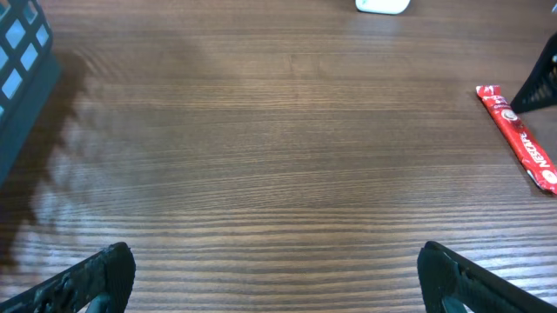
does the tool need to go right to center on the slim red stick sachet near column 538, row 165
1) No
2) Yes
2)
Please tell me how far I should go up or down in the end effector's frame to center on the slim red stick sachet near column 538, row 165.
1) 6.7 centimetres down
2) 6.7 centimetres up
1)
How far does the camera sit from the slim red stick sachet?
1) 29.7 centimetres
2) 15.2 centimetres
1)
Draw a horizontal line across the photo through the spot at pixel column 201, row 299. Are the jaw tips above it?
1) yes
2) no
1)
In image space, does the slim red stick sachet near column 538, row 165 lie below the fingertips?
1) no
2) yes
1)
